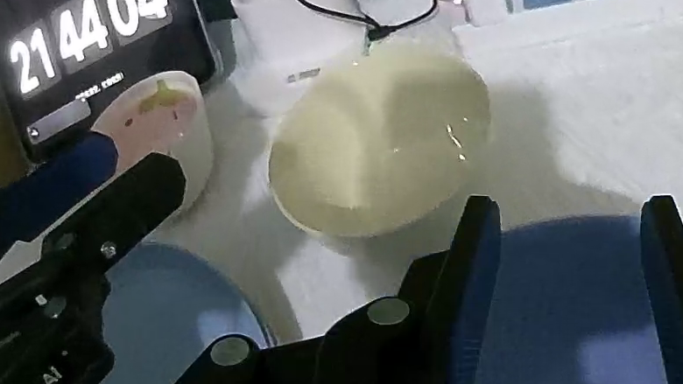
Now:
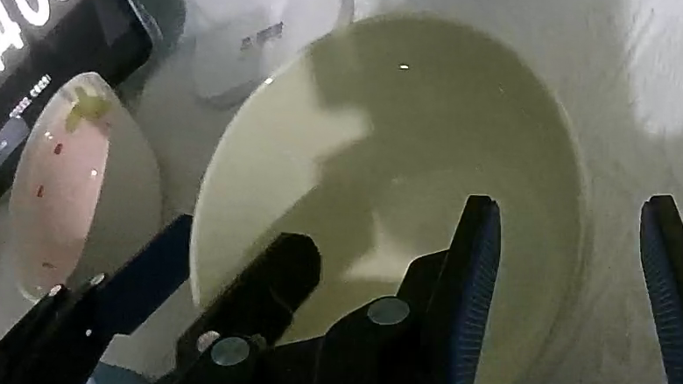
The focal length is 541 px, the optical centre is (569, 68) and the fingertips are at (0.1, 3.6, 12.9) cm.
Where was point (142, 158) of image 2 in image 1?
[205, 142]
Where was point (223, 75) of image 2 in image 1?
[271, 95]
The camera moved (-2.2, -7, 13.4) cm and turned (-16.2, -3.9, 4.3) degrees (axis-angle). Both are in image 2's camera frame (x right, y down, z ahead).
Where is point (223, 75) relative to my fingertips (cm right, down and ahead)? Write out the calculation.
Same point in image 1: (271, 95)
Lens distortion: too large to triangulate
Depth ≈ 23.6 cm
Right of the camera ≈ -17.7 cm
Down from the camera ≈ 0.4 cm
Offset = (right, down, depth) − fingertips = (-17.7, 0.4, 23.6) − (0.1, 3.6, 12.9) = (-17.8, -3.2, 10.7) cm
Between the fingers? no
